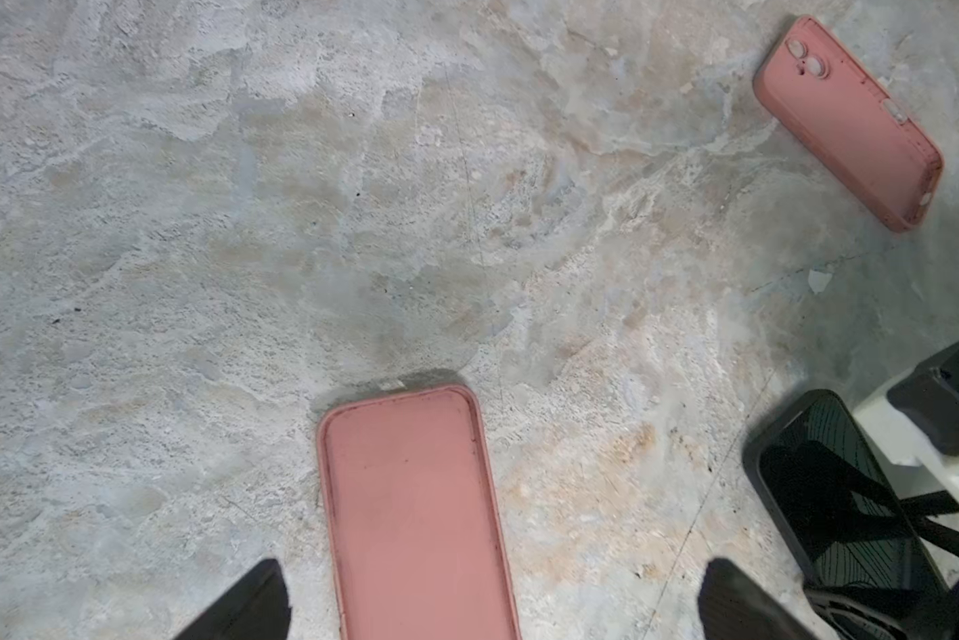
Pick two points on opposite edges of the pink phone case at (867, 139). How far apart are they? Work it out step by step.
Real span ≈ 15.3 cm
Edge pixels: (776, 48), (930, 201)
Apparent span = √((930 − 776)² + (201 − 48)²) = 217 px
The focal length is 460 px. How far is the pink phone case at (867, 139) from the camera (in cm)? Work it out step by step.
Distance from the camera = focal length × real span / apparent span = 460 × 15.3 / 217 = 32.4 cm
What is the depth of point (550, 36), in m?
0.27
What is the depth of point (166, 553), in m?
0.18
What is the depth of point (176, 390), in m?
0.20
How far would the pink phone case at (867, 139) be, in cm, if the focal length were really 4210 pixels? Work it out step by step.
Distance from the camera = focal length × real span / apparent span = 4210 × 15.3 / 217 = 296.8 cm
